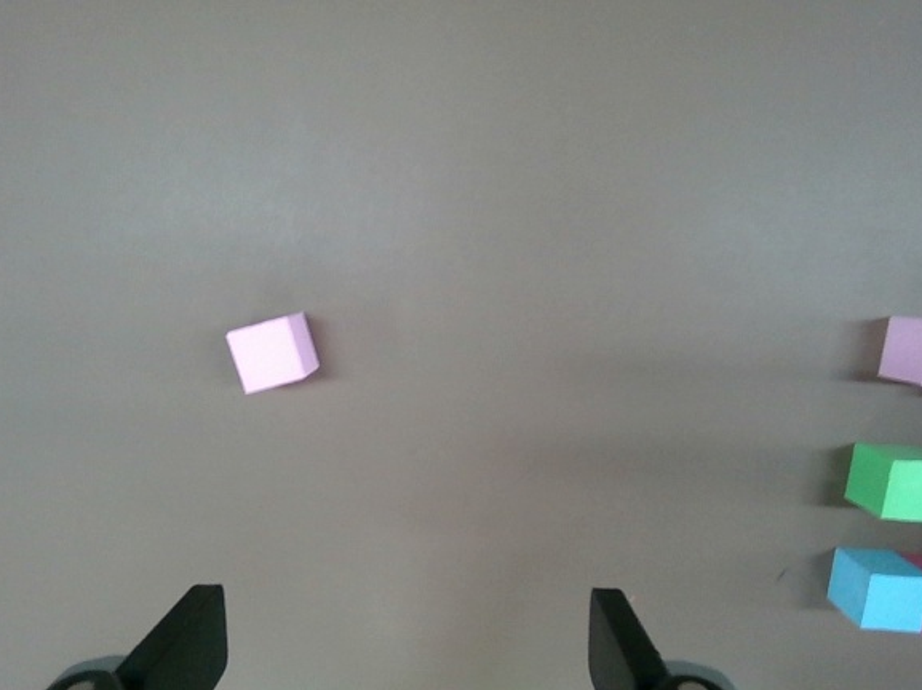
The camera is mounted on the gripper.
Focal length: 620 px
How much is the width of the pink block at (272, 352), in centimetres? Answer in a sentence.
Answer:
The pink block at (272, 352) is approximately 7.6 centimetres in width.
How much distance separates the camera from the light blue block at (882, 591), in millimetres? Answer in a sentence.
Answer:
In camera coordinates, the light blue block at (882, 591) has a depth of 603 millimetres.
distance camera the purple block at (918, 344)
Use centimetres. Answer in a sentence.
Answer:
Measured from the camera, the purple block at (918, 344) is 56.8 centimetres away.
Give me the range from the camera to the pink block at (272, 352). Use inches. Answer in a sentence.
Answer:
The distance between the lens and the pink block at (272, 352) is 23.0 inches.
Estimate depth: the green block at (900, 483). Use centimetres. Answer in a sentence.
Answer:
The green block at (900, 483) sits 58.1 centimetres from the camera.
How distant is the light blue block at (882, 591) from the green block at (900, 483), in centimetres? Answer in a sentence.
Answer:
The direct distance between the green block at (900, 483) and the light blue block at (882, 591) works out to 11.2 centimetres.
